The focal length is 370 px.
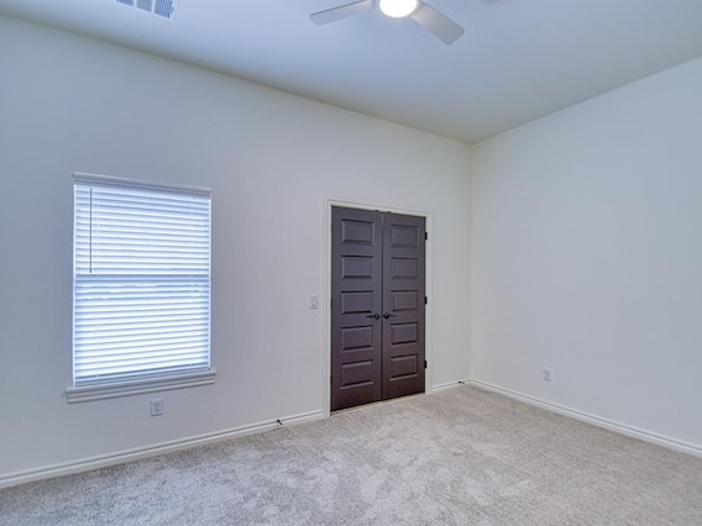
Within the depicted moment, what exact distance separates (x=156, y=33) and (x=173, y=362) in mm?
2408

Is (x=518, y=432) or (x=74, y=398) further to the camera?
(x=518, y=432)

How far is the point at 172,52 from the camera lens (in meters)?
2.92

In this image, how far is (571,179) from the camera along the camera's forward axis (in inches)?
144

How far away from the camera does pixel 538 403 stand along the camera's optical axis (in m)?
3.86

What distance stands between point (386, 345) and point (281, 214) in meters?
1.80

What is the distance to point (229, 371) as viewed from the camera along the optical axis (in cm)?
320

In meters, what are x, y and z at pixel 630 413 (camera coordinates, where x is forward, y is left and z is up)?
(3.14, -2.42, -1.30)

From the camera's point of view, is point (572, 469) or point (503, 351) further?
point (503, 351)

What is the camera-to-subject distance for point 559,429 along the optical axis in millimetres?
3271

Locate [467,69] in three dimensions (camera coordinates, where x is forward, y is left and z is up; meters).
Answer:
(3.05, -0.97, 1.59)

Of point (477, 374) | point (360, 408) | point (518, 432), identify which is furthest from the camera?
point (477, 374)

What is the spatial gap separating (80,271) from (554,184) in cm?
426

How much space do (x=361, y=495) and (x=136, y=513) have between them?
4.29 feet

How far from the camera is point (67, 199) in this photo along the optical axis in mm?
2685

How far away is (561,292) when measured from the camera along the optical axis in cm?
372

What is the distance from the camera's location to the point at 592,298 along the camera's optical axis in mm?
3456

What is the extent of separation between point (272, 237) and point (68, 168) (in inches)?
59.6

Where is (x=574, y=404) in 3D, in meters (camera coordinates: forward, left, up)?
(3.56, -2.17, -1.38)

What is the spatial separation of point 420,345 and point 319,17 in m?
3.38

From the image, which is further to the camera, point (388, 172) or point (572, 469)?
point (388, 172)

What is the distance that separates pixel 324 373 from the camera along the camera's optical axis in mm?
3660

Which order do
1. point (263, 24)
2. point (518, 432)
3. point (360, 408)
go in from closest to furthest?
point (263, 24), point (518, 432), point (360, 408)
